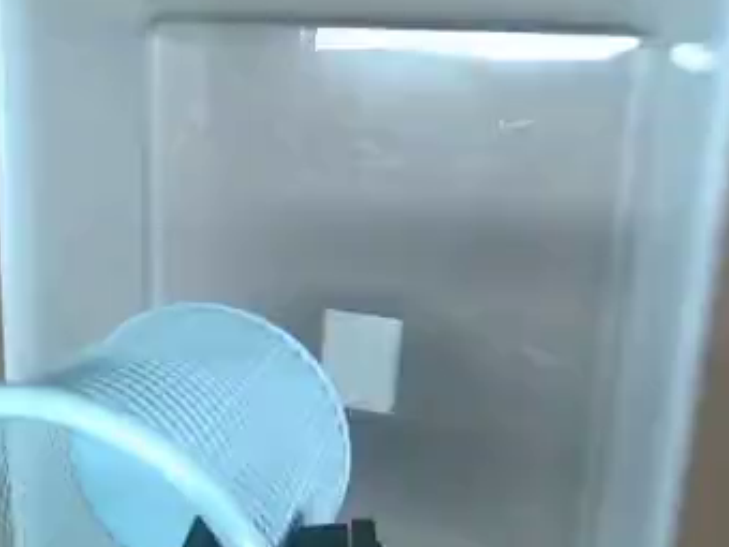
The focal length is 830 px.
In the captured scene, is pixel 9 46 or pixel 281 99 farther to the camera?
pixel 281 99

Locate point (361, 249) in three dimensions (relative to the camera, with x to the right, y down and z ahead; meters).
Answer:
(-0.002, -0.010, 0.373)

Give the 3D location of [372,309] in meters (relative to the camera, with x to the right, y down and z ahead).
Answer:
(0.003, 0.017, 0.378)

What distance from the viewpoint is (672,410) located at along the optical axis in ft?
0.895

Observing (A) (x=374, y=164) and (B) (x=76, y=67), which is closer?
(B) (x=76, y=67)

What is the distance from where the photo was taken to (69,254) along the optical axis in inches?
13.01

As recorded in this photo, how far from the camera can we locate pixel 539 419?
1.224 feet

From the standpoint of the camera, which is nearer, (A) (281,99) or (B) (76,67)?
(B) (76,67)

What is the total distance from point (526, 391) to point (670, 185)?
0.107 m

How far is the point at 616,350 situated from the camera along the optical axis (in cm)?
36.2

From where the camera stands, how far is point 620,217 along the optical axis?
35.2 cm

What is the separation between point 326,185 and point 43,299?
130 millimetres

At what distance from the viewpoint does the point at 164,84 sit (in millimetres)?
377

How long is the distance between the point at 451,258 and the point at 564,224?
0.050m

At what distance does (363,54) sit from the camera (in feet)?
1.177

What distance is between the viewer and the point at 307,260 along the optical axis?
0.379m

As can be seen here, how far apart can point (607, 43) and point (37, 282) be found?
24.3 cm

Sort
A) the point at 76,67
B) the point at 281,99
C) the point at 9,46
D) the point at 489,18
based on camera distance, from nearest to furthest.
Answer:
1. the point at 9,46
2. the point at 76,67
3. the point at 489,18
4. the point at 281,99

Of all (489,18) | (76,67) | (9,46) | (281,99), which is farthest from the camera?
(281,99)

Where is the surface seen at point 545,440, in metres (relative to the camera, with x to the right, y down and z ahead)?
(0.082, 0.076, 0.374)

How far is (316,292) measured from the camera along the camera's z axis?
14.99 inches

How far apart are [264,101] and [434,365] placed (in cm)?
14.0

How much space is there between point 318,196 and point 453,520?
0.164 metres
